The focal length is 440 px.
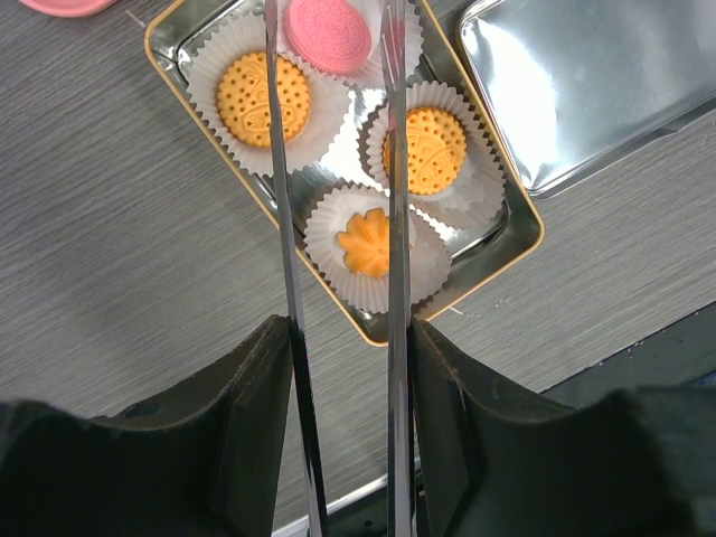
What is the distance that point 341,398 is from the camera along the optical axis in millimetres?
309

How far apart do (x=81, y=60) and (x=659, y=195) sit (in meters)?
0.354

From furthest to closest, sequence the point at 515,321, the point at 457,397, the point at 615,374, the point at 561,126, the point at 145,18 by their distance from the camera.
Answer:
1. the point at 615,374
2. the point at 515,321
3. the point at 561,126
4. the point at 145,18
5. the point at 457,397

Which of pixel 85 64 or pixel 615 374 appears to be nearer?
pixel 85 64

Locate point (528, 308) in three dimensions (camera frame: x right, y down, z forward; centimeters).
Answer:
(11.7, 2.6, 30.2)

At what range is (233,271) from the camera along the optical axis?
271 mm

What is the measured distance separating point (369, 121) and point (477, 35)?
0.250 ft

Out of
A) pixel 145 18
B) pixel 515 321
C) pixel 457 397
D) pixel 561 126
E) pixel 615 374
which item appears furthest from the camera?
pixel 615 374

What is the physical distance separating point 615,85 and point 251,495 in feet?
0.957

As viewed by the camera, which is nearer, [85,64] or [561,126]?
[85,64]

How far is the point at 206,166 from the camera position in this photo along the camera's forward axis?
0.820 ft

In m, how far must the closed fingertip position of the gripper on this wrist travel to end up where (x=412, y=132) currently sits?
0.131

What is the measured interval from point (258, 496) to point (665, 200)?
0.312 meters

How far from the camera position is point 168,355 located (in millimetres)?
284

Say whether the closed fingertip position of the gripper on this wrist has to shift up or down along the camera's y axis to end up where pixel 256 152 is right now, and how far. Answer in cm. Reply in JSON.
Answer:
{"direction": "up", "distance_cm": 8.0}

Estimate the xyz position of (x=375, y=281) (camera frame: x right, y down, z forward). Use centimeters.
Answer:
(1.0, 0.6, 26.2)

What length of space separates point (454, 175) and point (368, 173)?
0.160ft

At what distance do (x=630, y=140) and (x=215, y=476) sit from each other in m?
0.303

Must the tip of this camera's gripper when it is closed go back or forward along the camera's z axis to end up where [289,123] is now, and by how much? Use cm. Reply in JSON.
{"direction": "forward", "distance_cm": 8.2}

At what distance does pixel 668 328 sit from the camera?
32.0 cm

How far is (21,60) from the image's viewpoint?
224 millimetres

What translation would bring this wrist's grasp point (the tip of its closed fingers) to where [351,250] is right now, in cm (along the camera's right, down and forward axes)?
(-0.1, -3.0, 10.3)

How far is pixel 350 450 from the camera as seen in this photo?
0.323m

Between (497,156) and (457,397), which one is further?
(497,156)

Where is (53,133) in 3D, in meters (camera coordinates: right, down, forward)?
(-0.166, -0.075, 0.236)

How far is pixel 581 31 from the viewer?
0.248 m

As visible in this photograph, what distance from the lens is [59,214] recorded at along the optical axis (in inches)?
9.81
